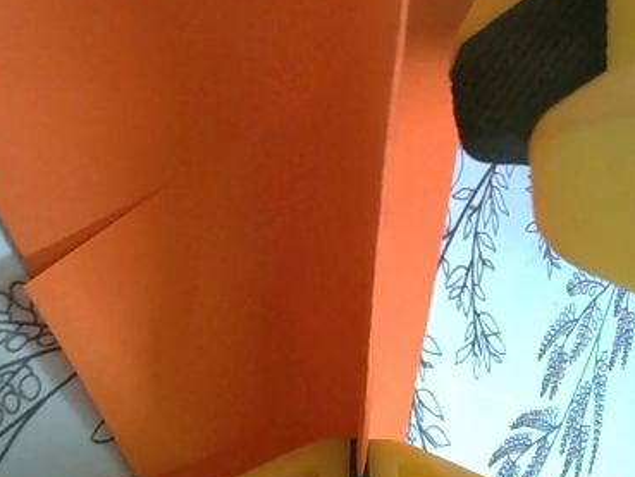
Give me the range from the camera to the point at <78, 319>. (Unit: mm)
79 millimeters
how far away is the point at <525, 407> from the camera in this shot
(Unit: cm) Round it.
14 centimeters
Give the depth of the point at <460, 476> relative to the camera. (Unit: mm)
78 millimeters
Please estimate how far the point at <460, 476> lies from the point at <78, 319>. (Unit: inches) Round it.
2 inches
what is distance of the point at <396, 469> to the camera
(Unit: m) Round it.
0.08 meters
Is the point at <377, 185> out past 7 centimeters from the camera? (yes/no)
yes
